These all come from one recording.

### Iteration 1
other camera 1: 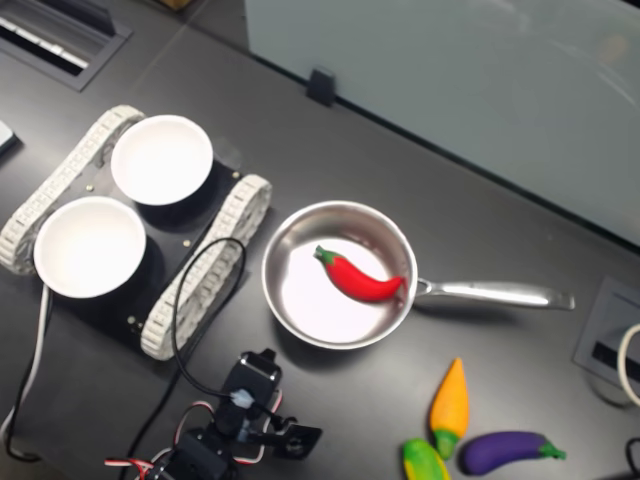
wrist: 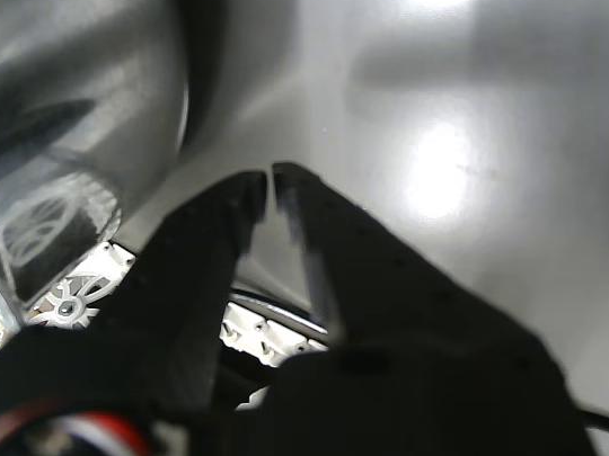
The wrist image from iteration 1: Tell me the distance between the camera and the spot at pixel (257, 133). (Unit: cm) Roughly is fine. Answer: 17 centimetres
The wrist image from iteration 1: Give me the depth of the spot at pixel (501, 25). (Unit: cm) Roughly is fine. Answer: 10 centimetres

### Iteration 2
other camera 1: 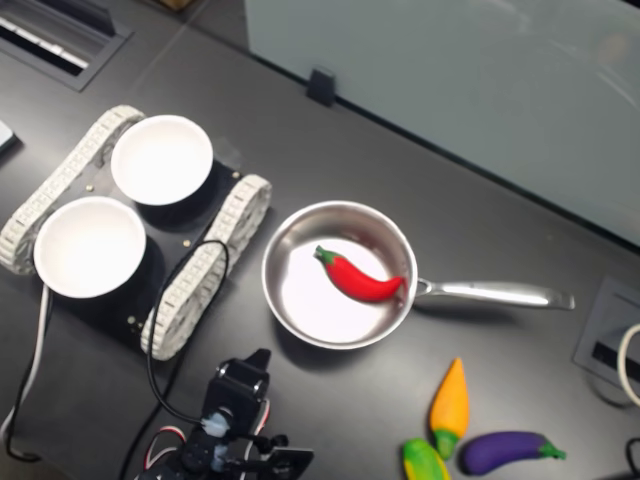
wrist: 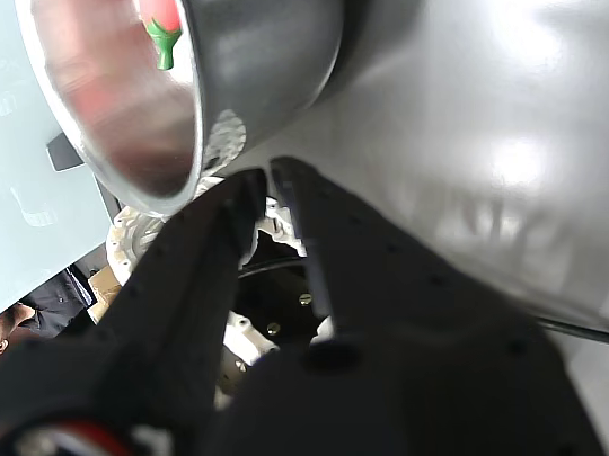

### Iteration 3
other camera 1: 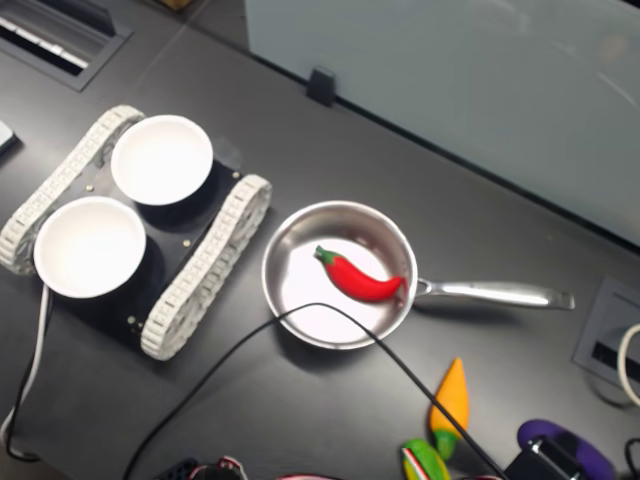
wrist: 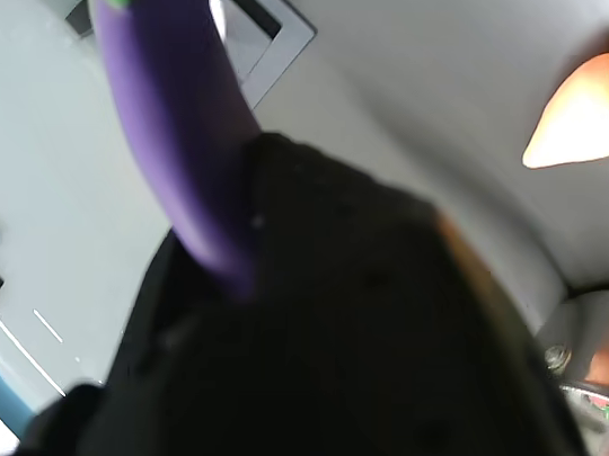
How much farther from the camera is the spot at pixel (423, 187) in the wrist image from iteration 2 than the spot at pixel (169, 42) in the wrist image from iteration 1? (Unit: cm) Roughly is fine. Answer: 11 centimetres
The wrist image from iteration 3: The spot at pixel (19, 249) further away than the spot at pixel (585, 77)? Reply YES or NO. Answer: YES
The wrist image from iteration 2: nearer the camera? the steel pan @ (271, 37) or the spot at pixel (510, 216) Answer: the steel pan @ (271, 37)
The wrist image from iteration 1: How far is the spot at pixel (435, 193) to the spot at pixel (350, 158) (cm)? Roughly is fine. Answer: 3 centimetres
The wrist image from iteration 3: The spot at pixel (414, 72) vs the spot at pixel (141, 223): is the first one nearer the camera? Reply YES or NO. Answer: YES
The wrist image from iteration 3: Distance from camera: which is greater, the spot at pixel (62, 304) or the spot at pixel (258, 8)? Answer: the spot at pixel (62, 304)
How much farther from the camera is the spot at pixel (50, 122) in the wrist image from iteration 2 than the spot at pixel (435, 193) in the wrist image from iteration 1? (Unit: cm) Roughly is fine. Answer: 35 centimetres
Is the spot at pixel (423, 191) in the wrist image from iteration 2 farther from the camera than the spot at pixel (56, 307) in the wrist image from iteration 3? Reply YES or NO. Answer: NO
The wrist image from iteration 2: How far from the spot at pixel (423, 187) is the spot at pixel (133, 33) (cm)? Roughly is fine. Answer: 22 centimetres
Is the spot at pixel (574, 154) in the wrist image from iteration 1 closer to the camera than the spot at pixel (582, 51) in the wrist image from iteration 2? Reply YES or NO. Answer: YES
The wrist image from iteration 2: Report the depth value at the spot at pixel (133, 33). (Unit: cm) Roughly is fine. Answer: 30 centimetres
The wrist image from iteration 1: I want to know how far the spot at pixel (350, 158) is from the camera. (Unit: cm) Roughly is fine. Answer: 16 centimetres
